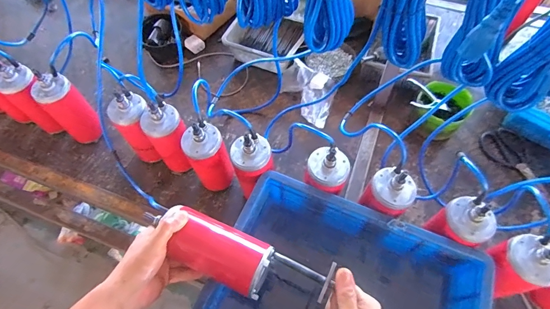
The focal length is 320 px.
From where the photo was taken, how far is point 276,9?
1.582ft

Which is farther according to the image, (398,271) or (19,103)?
(398,271)

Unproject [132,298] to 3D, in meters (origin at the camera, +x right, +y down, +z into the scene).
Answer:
(-0.186, 0.188, 0.421)

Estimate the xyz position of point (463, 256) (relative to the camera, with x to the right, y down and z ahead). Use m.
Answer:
(0.301, 0.163, 0.515)

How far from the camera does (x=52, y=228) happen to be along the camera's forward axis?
1397mm

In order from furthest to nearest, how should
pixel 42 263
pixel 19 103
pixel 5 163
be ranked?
pixel 42 263 > pixel 5 163 > pixel 19 103

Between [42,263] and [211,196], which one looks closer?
[211,196]

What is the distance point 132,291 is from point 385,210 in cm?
40.6

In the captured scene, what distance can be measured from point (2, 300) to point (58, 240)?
14.46 inches

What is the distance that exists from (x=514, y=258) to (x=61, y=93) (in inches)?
34.07

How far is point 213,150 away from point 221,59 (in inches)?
17.68

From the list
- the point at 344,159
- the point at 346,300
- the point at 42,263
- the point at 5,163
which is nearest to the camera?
the point at 346,300

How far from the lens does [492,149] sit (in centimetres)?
76.0

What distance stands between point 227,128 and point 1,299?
1.376m

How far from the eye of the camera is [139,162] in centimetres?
74.5

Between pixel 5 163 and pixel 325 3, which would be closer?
pixel 325 3

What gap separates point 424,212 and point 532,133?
1.072 ft

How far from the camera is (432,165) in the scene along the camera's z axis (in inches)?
29.47

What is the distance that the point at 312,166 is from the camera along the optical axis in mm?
560

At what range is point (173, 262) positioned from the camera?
0.505 meters

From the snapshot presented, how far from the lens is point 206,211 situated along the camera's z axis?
2.358ft

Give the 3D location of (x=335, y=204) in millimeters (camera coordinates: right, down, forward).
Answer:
(107, 88, 571)

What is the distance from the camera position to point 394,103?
2.694 ft
